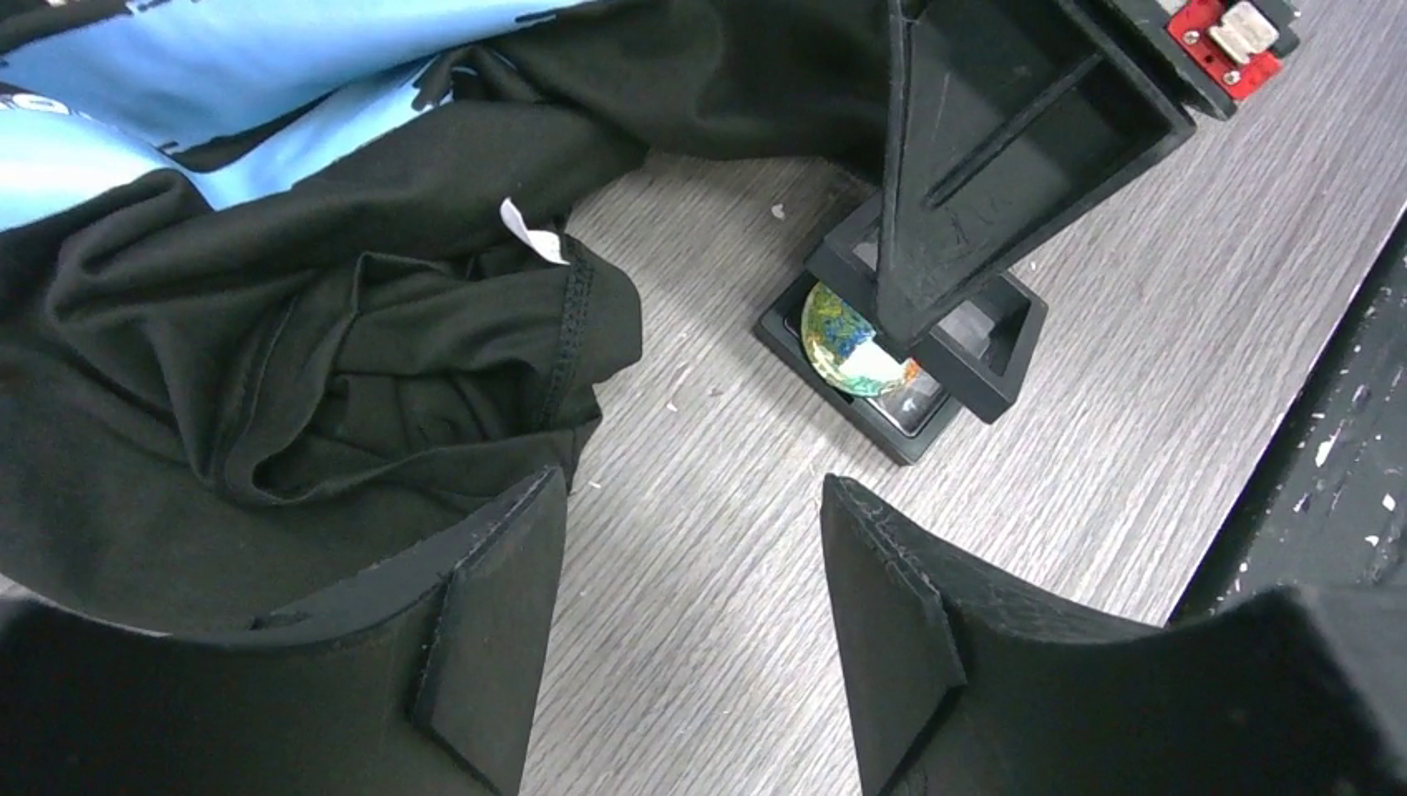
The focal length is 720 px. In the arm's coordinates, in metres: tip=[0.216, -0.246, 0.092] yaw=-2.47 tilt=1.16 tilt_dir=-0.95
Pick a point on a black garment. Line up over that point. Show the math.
Black garment: at (301, 364)
Going straight down, the gripper lands at: (665, 528)
Error right in the image ~ -0.099 m
Error up in the image ~ 0.038 m
Image right, in the arm's axes = (cos(yaw), sin(yaw)) = (cos(-2.47), sin(-2.47)) = (-0.783, -0.622)
Image up, in the arm's axes = (-sin(yaw), cos(yaw)) = (0.622, -0.783)
Move = error right * image right + error up * image up = -0.099 * (-0.783, -0.622) + 0.038 * (0.622, -0.783) = (0.101, 0.032) m
Target = tip + move = (0.216, -0.246) + (0.101, 0.032) = (0.317, -0.214) m
Length of the move = sqrt(0.101**2 + 0.032**2) = 0.106 m
Already lined up (within 0.02 m)? 0.106 >= 0.02, so no
